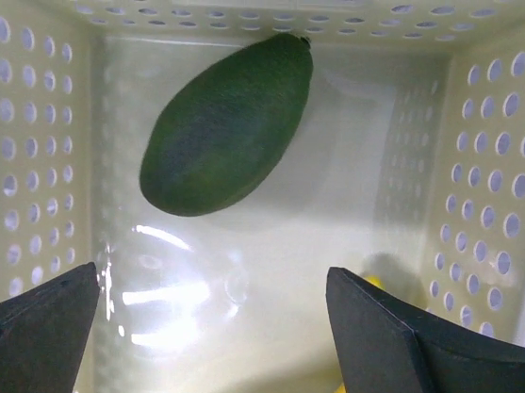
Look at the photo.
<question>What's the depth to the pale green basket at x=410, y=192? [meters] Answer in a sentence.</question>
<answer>In this image, the depth of the pale green basket at x=410, y=192 is roughly 0.220 meters.</answer>
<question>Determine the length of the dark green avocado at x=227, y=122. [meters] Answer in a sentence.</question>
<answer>Measured along its longest side, the dark green avocado at x=227, y=122 is about 0.103 meters.</answer>
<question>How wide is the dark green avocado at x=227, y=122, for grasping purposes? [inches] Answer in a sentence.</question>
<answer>The real width of the dark green avocado at x=227, y=122 is roughly 2.2 inches.</answer>
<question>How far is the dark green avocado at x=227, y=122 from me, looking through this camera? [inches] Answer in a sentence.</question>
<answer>The dark green avocado at x=227, y=122 appears at a camera distance of 6.9 inches.</answer>
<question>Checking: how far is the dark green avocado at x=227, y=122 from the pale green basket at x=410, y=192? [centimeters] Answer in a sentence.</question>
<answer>The real-world distance between the dark green avocado at x=227, y=122 and the pale green basket at x=410, y=192 is approximately 11.1 centimeters.</answer>
